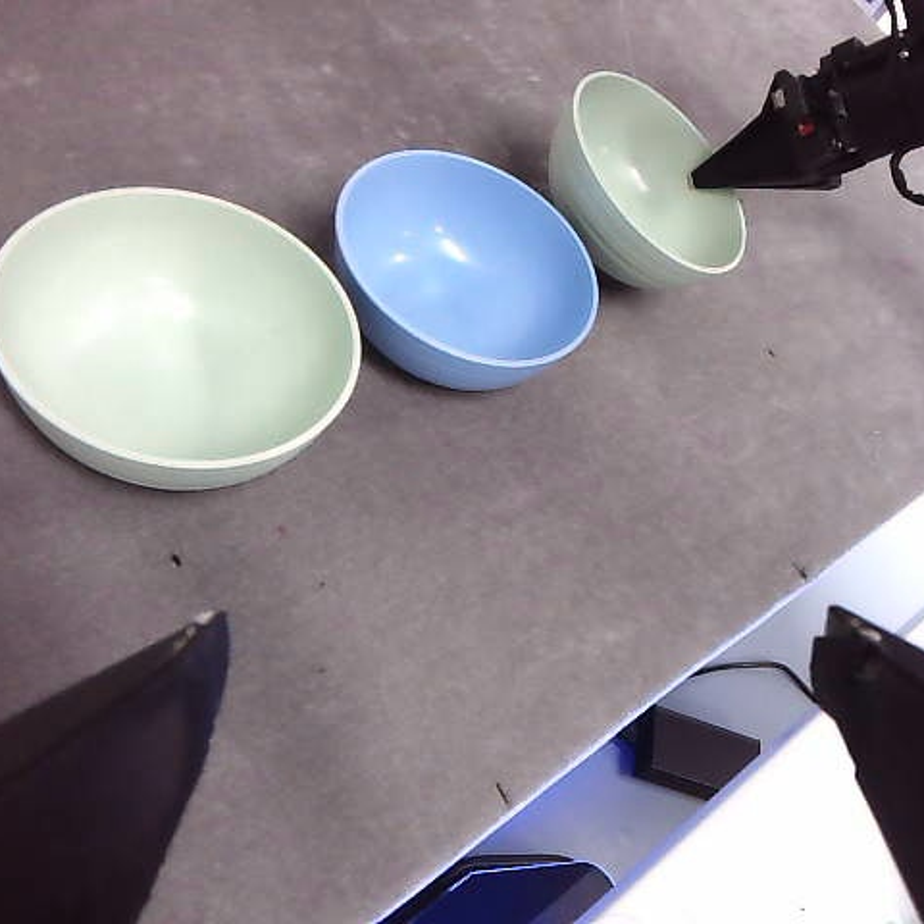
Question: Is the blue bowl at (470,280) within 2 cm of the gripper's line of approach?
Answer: nope

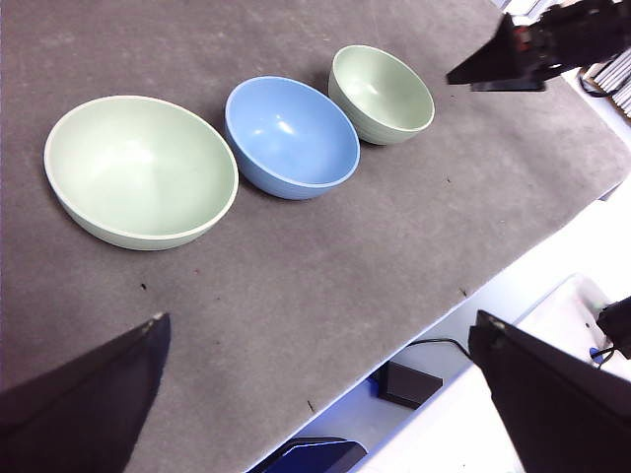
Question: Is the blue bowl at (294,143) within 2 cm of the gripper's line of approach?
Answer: nope

